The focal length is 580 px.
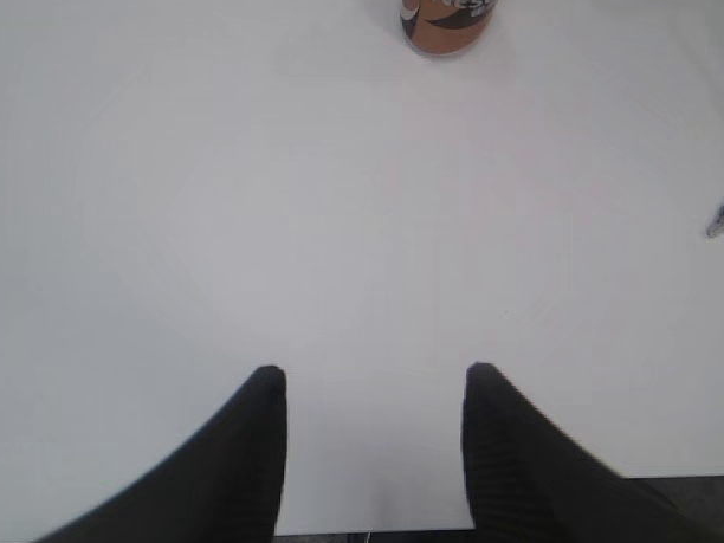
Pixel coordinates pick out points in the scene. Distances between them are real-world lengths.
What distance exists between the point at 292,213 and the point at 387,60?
118 mm

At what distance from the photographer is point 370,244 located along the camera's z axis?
351 millimetres

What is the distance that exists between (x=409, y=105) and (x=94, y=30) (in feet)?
0.68

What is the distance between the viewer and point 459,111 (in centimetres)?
36.8

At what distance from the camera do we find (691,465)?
1.107 feet

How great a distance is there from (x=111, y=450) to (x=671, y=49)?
1.388 feet

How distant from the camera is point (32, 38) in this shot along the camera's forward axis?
0.37 meters

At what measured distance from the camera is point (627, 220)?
36.0 cm

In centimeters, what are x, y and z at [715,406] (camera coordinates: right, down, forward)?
(20.5, 7.8, 34.3)

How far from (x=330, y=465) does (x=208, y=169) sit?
0.618ft

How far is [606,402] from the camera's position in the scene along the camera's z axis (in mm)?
341

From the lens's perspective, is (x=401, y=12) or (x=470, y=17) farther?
(x=401, y=12)

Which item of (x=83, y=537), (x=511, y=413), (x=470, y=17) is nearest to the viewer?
(x=83, y=537)

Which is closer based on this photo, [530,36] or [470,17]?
[470,17]

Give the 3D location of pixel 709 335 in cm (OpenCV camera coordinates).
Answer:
(20.7, 3.8, 35.0)

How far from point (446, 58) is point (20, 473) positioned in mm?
348

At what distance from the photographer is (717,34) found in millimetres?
384

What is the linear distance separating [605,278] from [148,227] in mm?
276

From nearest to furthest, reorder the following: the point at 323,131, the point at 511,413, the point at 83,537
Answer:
1. the point at 83,537
2. the point at 511,413
3. the point at 323,131

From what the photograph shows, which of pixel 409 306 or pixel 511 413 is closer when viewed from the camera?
pixel 511 413

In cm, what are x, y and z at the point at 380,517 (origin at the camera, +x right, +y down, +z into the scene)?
(1.0, 13.5, 32.6)

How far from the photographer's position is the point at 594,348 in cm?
34.6

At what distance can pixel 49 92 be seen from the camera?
1.181ft
